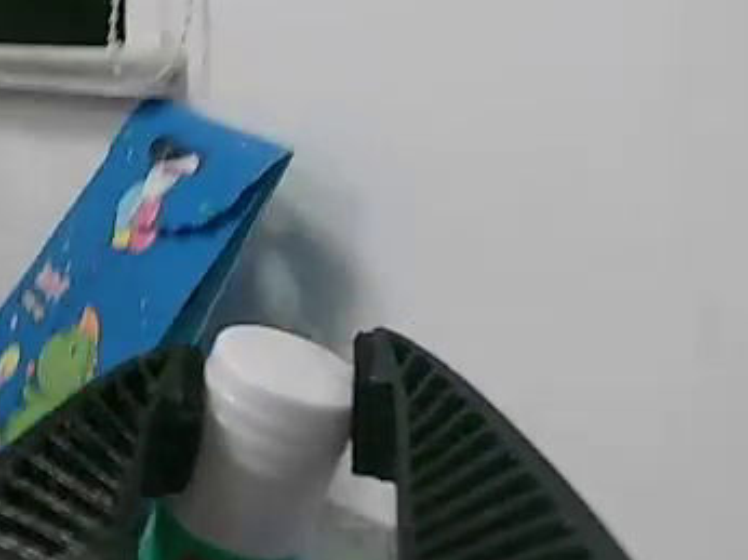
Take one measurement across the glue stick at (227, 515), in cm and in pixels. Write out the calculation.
Actual size ≈ 1.7 cm
Edges: (176, 496), (304, 543)
Size in the image = √((304 − 176)² + (543 − 496)²) = 136 px
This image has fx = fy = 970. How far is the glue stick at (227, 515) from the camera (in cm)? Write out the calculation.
Distance = focal length × actual size / size in the image = 970 × 1.7 / 136 = 12.1 cm
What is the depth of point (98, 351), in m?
0.55
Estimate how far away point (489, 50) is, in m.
0.52
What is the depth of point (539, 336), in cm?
50.2
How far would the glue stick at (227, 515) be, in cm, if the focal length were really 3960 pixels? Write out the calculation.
Distance = focal length × actual size / size in the image = 3960 × 1.7 / 136 = 49.5 cm
